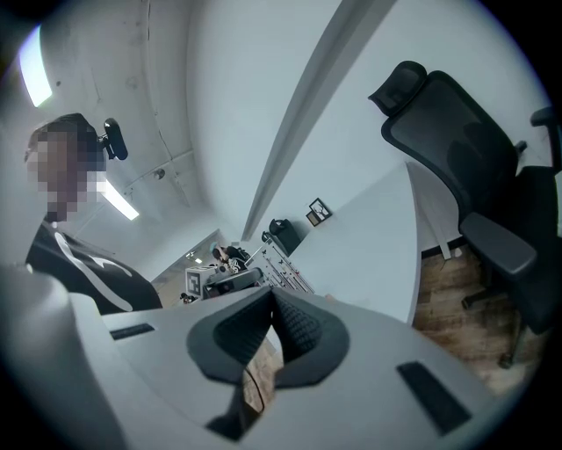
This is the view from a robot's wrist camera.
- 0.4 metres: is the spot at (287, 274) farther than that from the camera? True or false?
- false
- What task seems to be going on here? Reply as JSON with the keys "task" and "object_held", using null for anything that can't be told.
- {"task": null, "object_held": null}
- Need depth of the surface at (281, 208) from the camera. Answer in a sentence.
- The depth is 1.57 metres.
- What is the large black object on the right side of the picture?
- An office chair
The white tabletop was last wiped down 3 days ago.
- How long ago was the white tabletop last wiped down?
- 3 days ago
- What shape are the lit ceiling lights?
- Long, thin rectangles
